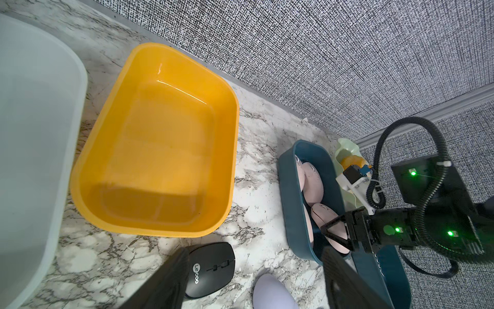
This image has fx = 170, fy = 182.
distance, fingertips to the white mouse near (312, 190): 33.8cm
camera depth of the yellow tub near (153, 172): 24.3cm
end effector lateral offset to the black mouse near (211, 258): Left by 5.4cm
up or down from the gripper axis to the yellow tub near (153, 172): Down
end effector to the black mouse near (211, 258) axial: 8.7cm
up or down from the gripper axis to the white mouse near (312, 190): Down
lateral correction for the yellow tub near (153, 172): Left
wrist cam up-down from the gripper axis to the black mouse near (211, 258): Down by 13.0cm
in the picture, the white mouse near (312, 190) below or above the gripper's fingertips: Above
